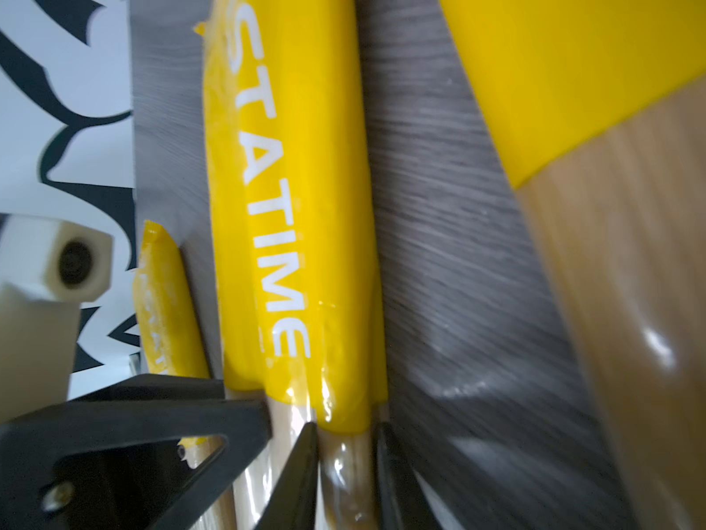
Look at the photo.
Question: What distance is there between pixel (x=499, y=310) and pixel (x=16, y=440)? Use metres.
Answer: I'd say 0.141 m.

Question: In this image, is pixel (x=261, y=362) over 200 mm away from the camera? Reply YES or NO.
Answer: NO

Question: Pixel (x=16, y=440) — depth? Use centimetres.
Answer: That's 8.6 cm.

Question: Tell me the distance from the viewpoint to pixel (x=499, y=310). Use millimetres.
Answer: Approximately 72 mm.

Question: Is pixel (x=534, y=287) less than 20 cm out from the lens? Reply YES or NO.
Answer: YES

